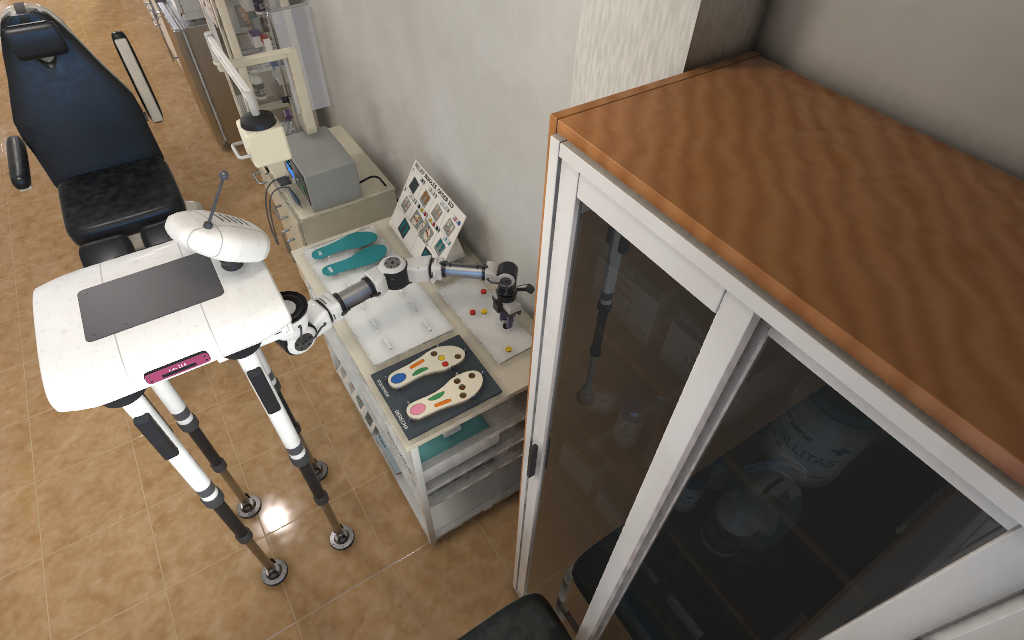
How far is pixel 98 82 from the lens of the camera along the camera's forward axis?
8.732ft

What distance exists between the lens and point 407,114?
231.4cm

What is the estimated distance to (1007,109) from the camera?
0.673 metres

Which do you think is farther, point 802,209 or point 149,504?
point 149,504

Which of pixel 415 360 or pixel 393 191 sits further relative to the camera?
pixel 393 191

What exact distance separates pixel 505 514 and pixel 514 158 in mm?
1460

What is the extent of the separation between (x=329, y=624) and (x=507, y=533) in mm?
736

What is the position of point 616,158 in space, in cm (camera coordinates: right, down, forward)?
(12.8, -19.7, 68.8)

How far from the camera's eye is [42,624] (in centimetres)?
204.3

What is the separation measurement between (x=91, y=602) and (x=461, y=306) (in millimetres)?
1767

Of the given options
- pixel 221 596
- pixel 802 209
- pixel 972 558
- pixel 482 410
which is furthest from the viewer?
pixel 221 596

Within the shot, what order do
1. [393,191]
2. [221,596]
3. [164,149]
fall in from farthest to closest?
[164,149]
[393,191]
[221,596]

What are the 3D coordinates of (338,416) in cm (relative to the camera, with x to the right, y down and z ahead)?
(-82.0, 45.6, 266.0)

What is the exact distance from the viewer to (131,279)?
1354mm

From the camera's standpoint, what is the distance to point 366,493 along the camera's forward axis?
2408 millimetres

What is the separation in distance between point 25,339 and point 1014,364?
3.832 meters

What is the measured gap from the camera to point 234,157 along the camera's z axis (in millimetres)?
4098

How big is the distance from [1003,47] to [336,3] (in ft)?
8.351

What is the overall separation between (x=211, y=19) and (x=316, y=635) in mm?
3008

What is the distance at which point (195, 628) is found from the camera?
2047mm

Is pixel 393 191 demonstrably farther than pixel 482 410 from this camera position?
Yes

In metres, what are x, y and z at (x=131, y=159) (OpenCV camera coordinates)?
(-1.955, -0.825, 2.891)

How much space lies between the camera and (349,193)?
99.62 inches
